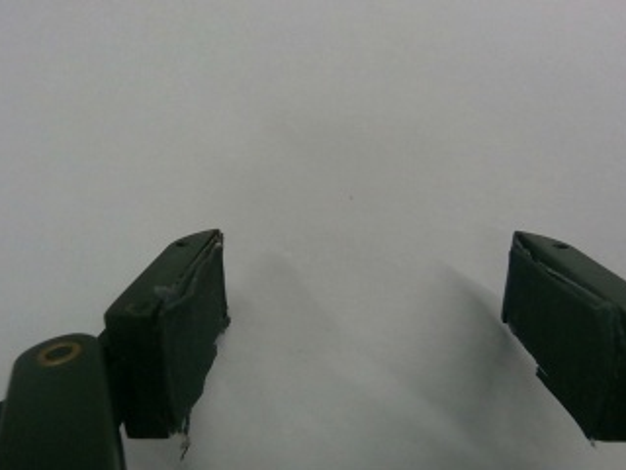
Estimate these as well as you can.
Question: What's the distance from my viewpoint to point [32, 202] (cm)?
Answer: about 12.2 cm

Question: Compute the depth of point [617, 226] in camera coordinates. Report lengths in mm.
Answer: about 125 mm

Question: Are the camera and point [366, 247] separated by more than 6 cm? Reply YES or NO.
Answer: YES

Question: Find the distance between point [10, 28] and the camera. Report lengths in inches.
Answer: about 6.3 in

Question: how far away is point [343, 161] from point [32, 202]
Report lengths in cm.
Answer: about 9.0 cm

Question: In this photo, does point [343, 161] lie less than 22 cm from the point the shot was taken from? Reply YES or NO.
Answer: YES

